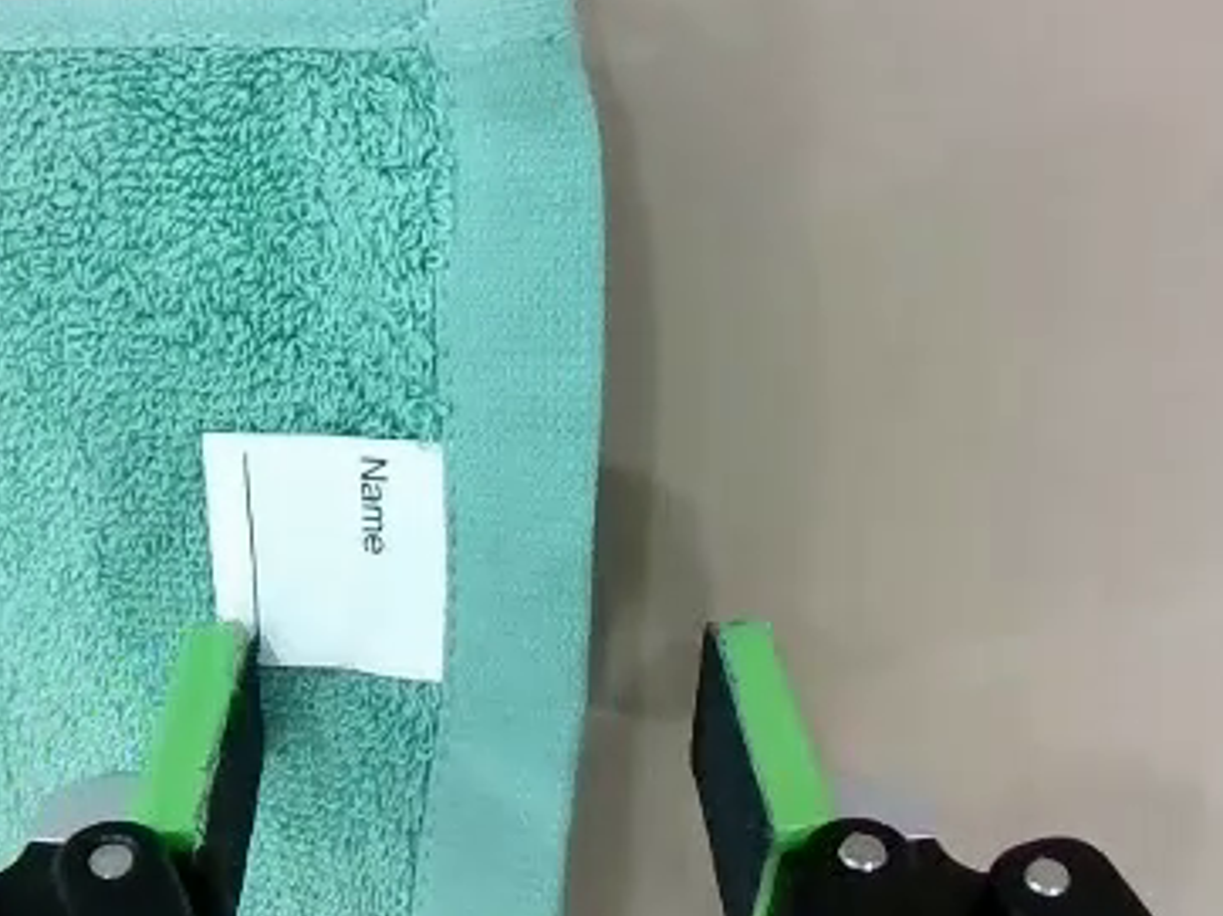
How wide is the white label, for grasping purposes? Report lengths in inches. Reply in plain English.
1.1 in
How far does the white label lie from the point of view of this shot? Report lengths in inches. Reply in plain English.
I'd say 5.6 in.
